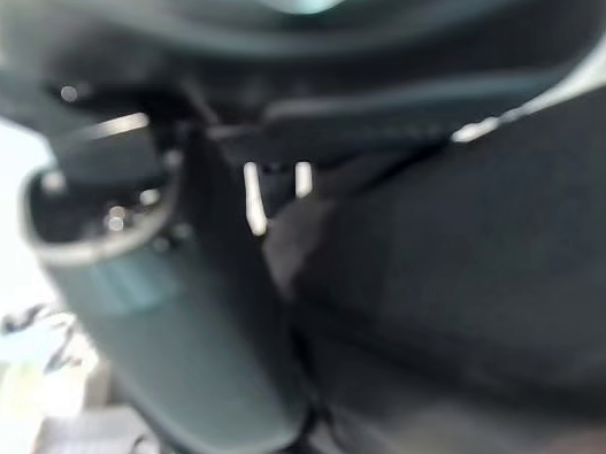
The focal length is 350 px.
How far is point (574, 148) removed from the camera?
7.8cm

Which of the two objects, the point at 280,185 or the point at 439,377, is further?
the point at 280,185

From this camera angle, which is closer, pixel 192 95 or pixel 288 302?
pixel 192 95

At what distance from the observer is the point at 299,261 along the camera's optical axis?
10.0 cm

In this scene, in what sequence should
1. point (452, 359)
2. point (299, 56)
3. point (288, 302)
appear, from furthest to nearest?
1. point (288, 302)
2. point (452, 359)
3. point (299, 56)

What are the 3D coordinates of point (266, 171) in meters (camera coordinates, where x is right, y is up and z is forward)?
(-0.013, 0.020, 0.127)

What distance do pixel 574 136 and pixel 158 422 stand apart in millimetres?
124

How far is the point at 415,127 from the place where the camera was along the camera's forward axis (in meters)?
0.075

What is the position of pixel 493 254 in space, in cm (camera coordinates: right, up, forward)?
(4.5, -0.6, 7.8)

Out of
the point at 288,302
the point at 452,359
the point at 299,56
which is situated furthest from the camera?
the point at 288,302

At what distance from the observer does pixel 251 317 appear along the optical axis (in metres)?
0.075

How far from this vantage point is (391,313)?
84 millimetres

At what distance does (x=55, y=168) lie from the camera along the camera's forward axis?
7.0 cm

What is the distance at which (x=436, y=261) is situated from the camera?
8.3cm

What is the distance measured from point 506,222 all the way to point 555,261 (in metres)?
0.013

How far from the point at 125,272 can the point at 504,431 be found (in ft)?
0.269

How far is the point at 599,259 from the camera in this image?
0.069 metres

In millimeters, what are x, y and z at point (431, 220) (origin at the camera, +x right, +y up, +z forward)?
(33, 2, 86)

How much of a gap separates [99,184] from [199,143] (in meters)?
0.019

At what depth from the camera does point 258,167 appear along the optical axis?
0.123 metres

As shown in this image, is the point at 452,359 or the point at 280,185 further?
the point at 280,185

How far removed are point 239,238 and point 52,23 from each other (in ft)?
0.143
